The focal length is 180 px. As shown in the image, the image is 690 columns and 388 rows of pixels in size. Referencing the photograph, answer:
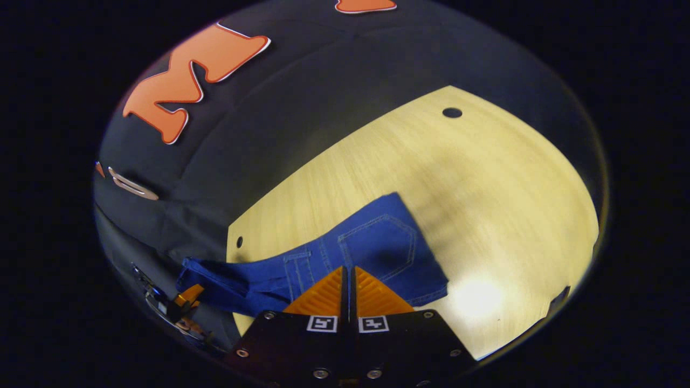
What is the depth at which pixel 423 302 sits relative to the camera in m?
0.16

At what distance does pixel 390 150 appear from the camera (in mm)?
379

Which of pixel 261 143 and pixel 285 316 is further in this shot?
pixel 261 143

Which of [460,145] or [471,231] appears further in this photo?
[460,145]

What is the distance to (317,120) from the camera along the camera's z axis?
393mm

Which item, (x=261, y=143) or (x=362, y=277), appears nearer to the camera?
(x=362, y=277)

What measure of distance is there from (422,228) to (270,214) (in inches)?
17.72

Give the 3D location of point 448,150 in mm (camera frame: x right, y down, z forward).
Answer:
(211, -111, 296)

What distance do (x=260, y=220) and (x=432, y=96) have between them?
74.4 centimetres

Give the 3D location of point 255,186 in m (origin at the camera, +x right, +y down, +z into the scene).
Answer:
(-0.306, -0.044, 0.525)

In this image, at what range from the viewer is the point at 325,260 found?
27.9cm

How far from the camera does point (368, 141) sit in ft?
1.43

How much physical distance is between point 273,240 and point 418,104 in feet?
2.06

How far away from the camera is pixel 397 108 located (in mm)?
445

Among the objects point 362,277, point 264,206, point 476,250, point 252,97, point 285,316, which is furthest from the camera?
point 264,206

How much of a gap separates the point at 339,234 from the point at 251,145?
333mm

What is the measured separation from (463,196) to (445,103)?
342mm

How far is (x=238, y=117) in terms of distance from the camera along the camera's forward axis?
0.29 meters

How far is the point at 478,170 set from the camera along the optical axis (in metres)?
0.24

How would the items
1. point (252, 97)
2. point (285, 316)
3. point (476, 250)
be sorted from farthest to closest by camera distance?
point (252, 97) > point (476, 250) > point (285, 316)

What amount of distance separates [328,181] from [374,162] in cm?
13.0

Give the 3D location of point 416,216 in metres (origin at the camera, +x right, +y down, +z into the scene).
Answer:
(0.120, 0.036, 0.272)

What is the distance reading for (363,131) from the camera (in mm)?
469
